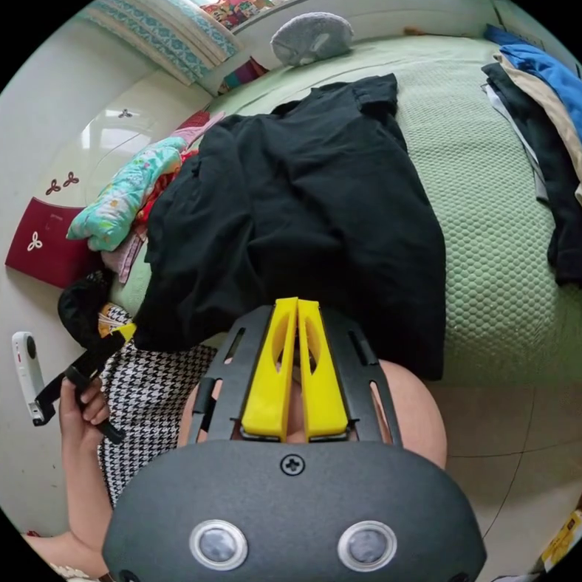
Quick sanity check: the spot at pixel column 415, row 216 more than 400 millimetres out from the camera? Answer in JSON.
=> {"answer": false}
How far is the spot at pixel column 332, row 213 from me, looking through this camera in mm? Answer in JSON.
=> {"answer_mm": 230}
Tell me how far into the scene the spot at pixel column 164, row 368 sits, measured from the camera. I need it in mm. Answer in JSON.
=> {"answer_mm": 617}
